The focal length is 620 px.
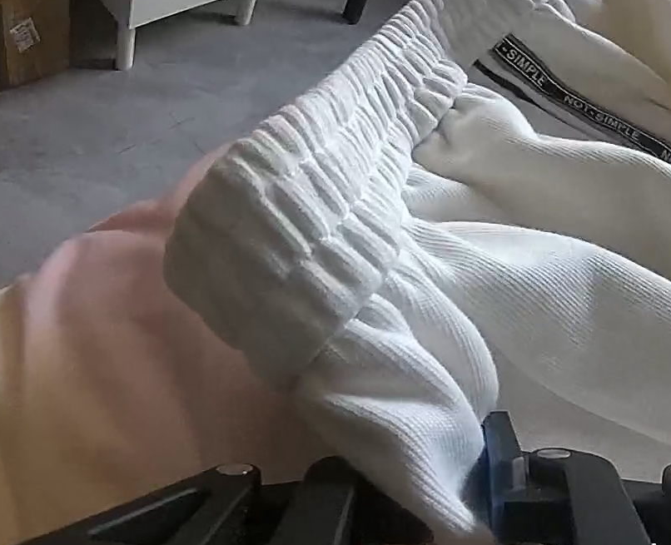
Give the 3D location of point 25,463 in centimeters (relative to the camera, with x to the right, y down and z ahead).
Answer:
(-9.9, 5.7, 16.9)

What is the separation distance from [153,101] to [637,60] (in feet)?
3.257

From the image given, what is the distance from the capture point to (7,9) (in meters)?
0.862

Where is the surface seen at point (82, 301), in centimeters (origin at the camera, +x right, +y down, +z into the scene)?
(-9.1, 1.0, 20.8)

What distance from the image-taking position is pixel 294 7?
132.9 centimetres

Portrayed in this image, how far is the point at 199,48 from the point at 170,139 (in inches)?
9.81

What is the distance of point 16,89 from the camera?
1024mm

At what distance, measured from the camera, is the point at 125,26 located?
1.002 meters

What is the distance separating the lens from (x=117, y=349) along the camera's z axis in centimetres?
19.5

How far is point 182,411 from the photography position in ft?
0.593

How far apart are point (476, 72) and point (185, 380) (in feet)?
0.575

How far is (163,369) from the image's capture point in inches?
7.47

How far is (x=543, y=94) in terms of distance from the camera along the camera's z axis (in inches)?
10.07

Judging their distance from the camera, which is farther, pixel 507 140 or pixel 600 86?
pixel 600 86

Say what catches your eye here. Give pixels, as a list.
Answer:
- bunched white ribbed trousers [539, 231]

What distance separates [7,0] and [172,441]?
0.974 meters

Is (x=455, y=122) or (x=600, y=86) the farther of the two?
(x=600, y=86)
